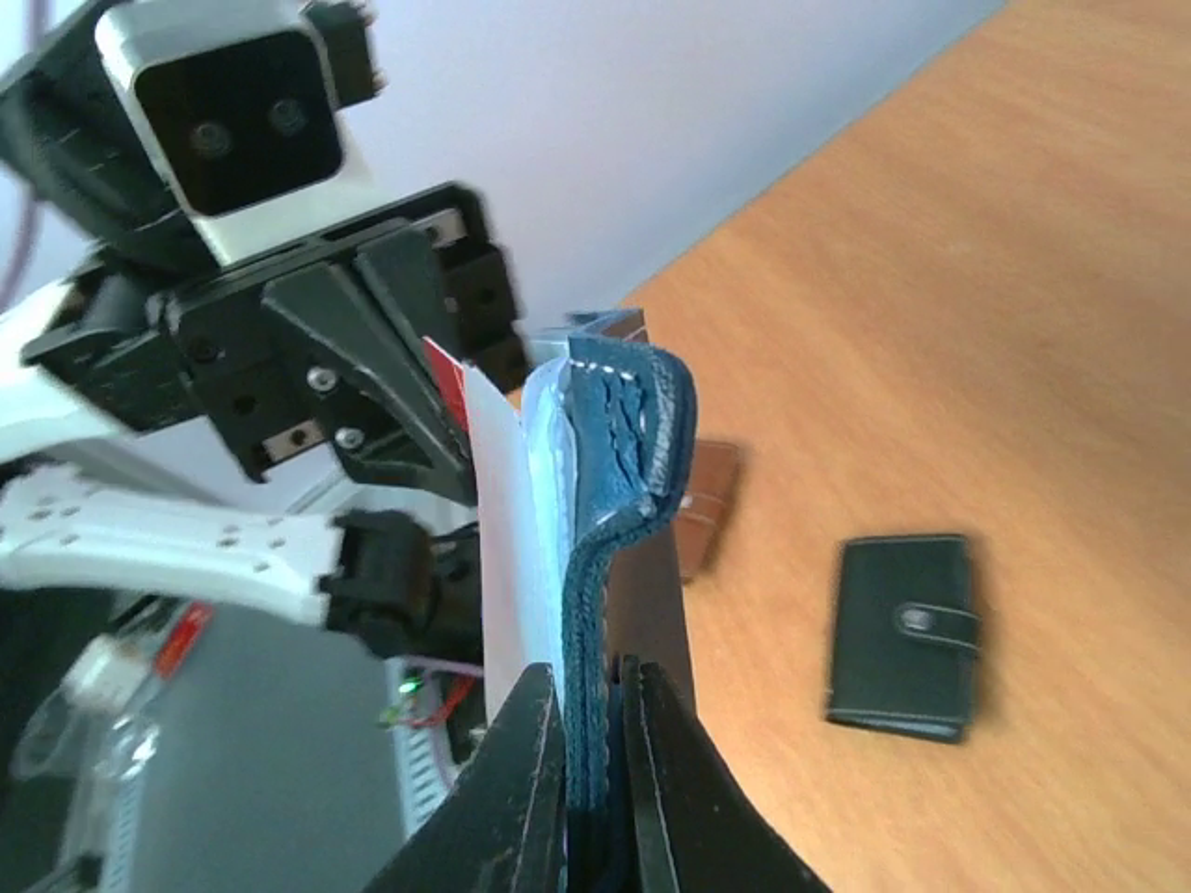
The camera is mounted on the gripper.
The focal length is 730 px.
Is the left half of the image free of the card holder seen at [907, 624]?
Yes.

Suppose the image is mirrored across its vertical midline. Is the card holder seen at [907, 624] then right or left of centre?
Left.

